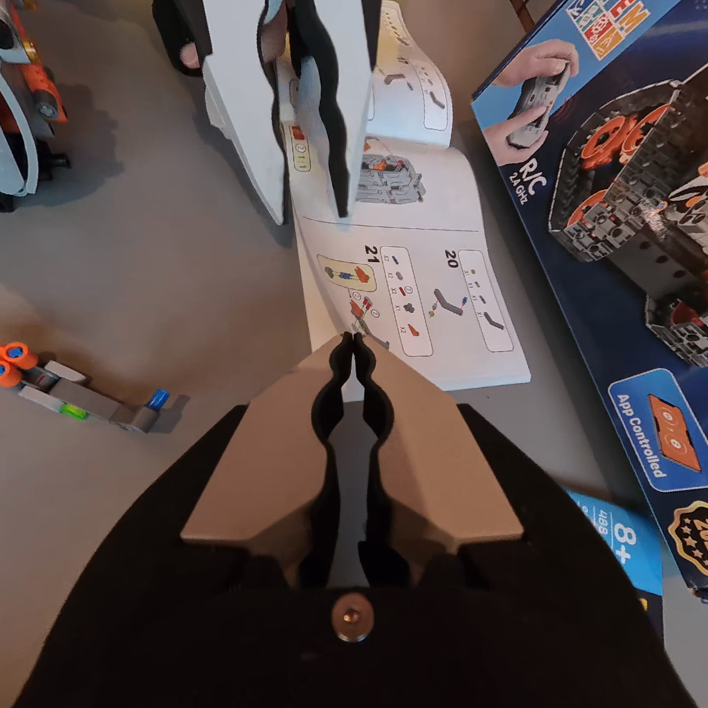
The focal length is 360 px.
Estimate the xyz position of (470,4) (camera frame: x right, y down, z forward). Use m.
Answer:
(0.121, -0.361, 0.386)

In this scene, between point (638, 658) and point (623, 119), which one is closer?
point (638, 658)

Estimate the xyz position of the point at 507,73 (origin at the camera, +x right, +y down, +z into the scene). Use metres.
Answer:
(0.102, -0.185, 0.244)

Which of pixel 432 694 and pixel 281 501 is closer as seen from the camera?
pixel 432 694

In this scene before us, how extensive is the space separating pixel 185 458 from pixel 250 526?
0.025 m

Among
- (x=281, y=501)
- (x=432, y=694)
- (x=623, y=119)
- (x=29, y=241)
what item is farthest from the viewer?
(x=623, y=119)

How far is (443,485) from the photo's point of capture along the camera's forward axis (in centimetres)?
7.3

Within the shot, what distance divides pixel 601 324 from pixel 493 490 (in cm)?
15.8

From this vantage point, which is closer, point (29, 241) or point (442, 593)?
point (442, 593)

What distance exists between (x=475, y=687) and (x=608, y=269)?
7.98 inches

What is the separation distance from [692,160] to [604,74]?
0.073 meters

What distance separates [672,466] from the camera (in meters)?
0.157

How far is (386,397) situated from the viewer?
0.322 ft

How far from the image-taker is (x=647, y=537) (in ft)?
0.570

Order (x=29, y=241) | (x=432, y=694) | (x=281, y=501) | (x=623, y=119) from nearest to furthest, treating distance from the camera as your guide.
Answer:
(x=432, y=694) < (x=281, y=501) < (x=29, y=241) < (x=623, y=119)

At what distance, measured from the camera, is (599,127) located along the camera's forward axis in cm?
19.6

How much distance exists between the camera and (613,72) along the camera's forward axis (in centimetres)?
19.4

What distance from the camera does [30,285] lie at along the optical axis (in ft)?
0.523

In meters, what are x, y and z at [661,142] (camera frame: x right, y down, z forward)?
(0.147, -0.101, 0.174)

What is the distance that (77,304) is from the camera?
6.33 inches

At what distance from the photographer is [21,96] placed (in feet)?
0.464

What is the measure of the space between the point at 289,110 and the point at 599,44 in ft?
0.588

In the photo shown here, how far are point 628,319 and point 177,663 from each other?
214 mm
